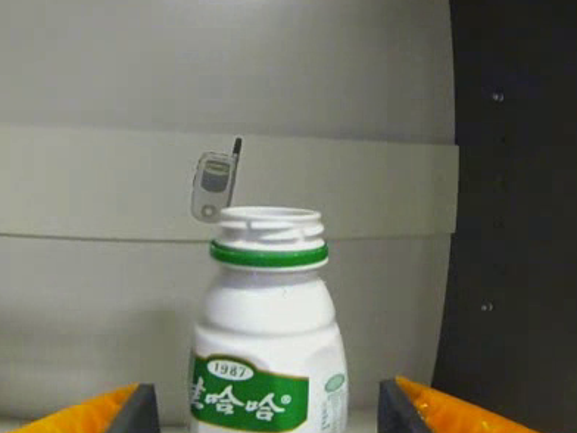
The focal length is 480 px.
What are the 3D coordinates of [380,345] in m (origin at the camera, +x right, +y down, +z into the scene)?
(0.073, 0.118, 0.359)

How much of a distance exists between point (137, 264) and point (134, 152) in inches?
3.33

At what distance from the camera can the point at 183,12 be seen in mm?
285

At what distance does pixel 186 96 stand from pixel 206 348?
205mm

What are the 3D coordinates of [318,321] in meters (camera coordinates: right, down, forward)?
(0.010, 0.040, 0.154)

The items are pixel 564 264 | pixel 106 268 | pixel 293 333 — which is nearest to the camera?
pixel 293 333

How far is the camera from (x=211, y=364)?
0.148 meters

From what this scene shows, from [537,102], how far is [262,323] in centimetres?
22.6

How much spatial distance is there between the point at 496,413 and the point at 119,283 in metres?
0.280

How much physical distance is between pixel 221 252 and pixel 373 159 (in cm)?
20.9

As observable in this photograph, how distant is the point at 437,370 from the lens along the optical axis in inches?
14.48

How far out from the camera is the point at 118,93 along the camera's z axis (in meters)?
0.283

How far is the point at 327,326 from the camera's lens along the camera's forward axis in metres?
0.157

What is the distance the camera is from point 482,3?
292 mm

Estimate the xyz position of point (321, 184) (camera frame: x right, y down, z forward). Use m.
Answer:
(0.023, -0.025, 0.327)

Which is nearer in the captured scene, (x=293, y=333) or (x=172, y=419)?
(x=293, y=333)

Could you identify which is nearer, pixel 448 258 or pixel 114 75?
pixel 114 75

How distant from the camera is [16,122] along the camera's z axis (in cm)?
26.7

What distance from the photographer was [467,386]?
323mm

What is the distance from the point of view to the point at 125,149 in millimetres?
289

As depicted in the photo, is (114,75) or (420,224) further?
(420,224)

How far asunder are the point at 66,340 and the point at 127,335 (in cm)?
4.5

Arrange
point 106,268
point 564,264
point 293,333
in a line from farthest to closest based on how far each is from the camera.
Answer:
point 106,268
point 564,264
point 293,333
